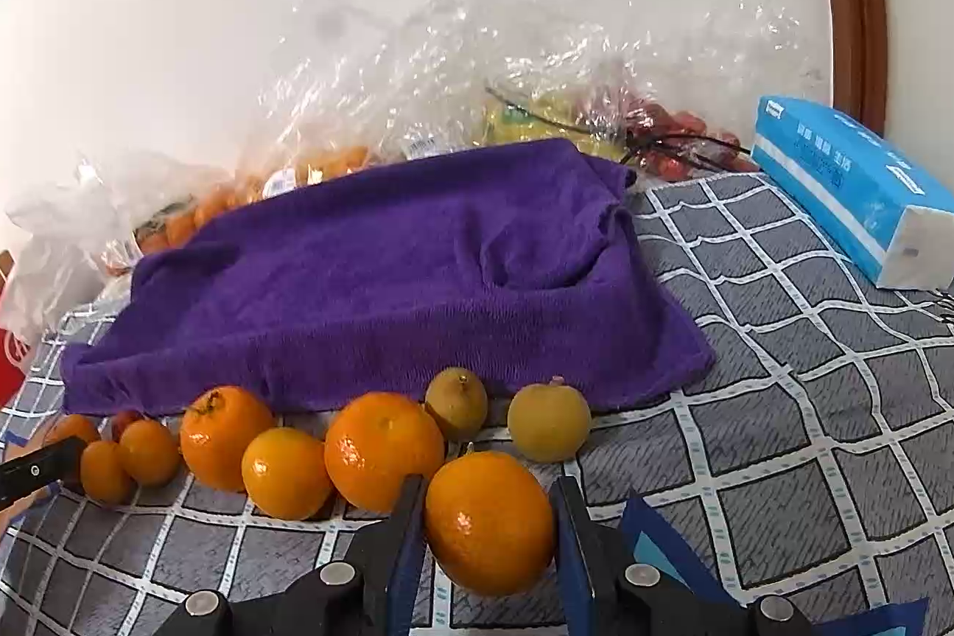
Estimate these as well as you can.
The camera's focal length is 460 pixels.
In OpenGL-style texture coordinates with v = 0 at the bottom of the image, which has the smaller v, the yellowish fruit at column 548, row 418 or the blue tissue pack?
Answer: The yellowish fruit.
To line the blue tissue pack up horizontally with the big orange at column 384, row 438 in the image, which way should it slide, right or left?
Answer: Left.
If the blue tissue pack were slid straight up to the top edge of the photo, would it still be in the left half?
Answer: No.
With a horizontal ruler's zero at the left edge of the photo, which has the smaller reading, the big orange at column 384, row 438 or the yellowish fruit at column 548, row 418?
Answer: The big orange.
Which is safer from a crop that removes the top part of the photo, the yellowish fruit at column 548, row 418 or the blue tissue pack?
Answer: The yellowish fruit.
